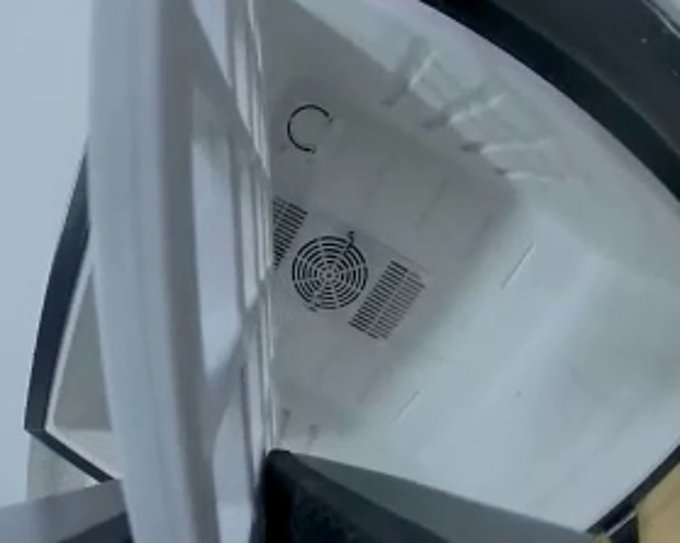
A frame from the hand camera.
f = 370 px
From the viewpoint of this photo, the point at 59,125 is 507 millimetres away.
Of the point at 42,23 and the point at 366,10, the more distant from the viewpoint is the point at 42,23.
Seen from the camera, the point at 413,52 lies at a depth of 178 millimetres.
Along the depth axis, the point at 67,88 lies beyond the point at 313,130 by 141 millimetres.
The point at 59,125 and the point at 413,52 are 636 millimetres apart.
